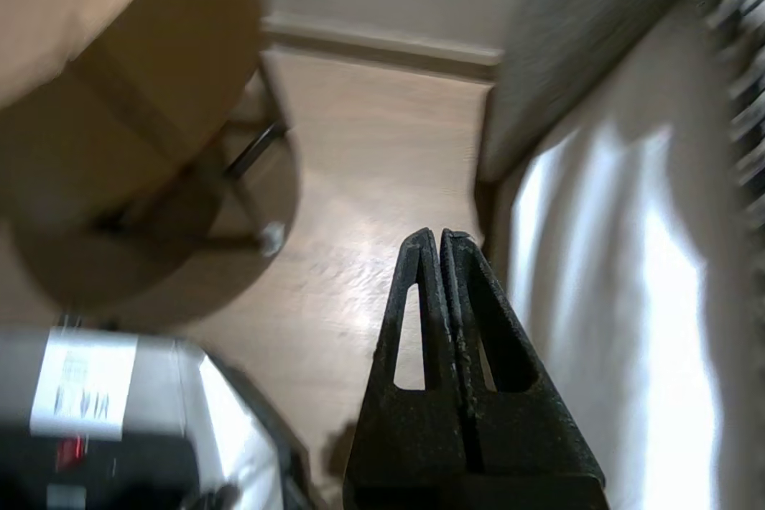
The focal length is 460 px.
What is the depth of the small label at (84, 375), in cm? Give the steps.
True size: about 11.5 cm
Edges: (74, 434), (92, 331)
Apparent size = sqrt((92 - 74)^2 + (434 - 331)^2) = 105 px
Distance from the camera = focal length * true size / apparent size = 460 * 11.5 / 105 = 50.4 cm
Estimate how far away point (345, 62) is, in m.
0.90
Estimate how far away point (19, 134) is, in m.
0.23
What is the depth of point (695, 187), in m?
0.24
